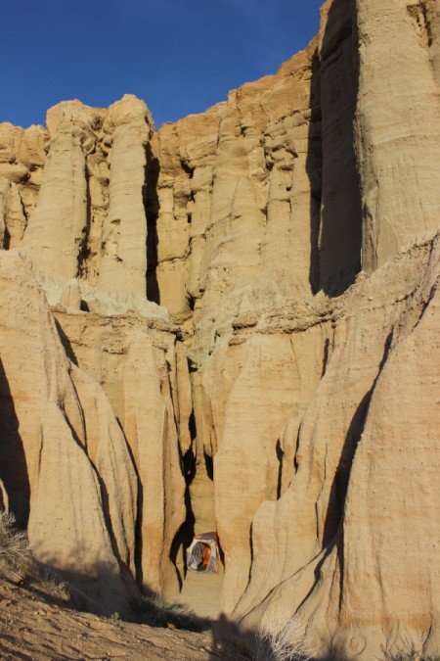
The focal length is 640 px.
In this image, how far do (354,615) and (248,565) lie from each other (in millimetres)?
5541

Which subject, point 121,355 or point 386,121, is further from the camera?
point 121,355

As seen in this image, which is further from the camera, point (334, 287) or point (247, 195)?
point (247, 195)

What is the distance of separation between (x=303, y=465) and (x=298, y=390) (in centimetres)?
315

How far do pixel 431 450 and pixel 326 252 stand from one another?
10314 mm

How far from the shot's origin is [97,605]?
38.8 ft

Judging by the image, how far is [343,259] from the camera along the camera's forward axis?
19.6 metres

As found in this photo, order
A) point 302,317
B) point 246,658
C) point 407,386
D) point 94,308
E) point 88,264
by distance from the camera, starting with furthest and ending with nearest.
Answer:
point 88,264 > point 94,308 > point 302,317 > point 407,386 > point 246,658

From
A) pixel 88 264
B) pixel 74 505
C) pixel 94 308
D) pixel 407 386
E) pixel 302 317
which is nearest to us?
pixel 407 386

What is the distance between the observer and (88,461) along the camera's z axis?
15.0 metres

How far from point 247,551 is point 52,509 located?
524 centimetres

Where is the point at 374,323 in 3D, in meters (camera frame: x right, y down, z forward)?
(3.50, -0.15, 14.54)

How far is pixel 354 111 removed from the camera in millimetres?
18750

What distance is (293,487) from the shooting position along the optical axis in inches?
577

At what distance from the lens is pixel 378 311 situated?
14586mm

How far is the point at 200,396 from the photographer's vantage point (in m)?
22.3

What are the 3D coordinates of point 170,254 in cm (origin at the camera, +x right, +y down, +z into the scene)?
(-230, -355, 2997)

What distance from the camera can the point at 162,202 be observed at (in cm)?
3061

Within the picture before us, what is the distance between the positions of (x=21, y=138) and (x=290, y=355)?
60.7 ft

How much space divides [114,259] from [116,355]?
675 centimetres

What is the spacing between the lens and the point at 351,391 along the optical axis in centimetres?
1427

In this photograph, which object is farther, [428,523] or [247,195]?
[247,195]

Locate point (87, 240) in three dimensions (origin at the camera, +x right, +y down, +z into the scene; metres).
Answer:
(-5.44, -3.70, 26.42)
